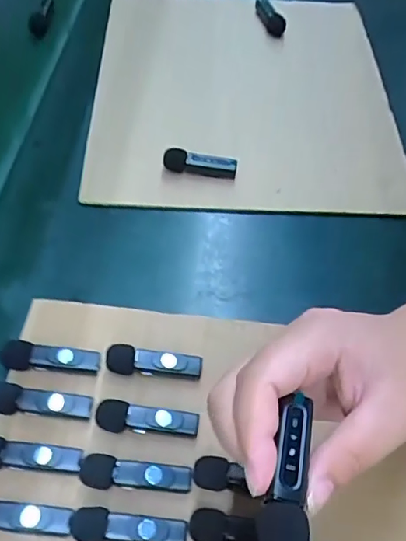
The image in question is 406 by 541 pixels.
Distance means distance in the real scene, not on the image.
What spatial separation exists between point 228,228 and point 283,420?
24.6 centimetres

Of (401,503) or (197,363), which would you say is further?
(197,363)

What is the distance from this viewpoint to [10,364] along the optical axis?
326 millimetres

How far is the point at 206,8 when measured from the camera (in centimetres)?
62.6

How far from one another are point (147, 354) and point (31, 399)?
0.079 m

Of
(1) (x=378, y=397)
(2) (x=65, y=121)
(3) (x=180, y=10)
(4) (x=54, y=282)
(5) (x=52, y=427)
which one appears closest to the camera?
(1) (x=378, y=397)

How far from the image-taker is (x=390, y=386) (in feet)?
0.678

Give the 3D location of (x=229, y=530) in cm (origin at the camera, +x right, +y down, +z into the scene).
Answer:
(1.5, 14.7, 27.1)

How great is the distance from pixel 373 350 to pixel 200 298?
0.599 ft

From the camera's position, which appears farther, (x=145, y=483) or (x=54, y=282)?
(x=54, y=282)

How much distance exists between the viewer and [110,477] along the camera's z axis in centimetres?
28.5

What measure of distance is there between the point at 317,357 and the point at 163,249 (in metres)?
0.228

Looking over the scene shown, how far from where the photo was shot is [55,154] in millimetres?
488

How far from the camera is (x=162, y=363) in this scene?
0.330 m

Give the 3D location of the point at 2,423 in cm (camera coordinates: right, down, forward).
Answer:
(-12.6, 9.7, 30.7)

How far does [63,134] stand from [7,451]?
0.339 m

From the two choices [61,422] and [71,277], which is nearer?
[61,422]

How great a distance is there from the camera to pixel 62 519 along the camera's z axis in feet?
0.886

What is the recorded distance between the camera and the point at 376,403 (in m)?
0.203

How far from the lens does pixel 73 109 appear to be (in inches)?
21.62

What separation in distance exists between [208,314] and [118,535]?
0.540ft

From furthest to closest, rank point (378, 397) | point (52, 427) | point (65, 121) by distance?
point (65, 121) > point (52, 427) > point (378, 397)

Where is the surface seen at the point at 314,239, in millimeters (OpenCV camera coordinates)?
(94, -25, 427)
